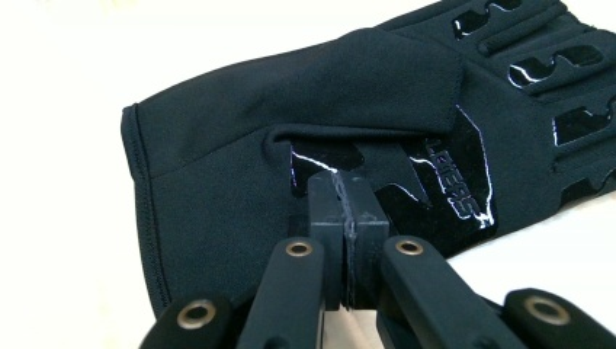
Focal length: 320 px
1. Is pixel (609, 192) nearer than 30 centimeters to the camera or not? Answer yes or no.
Yes
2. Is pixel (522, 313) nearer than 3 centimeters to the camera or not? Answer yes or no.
No
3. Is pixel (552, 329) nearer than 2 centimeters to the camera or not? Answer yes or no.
No
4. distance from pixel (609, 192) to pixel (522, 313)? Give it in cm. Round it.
That's roughly 9 centimeters.
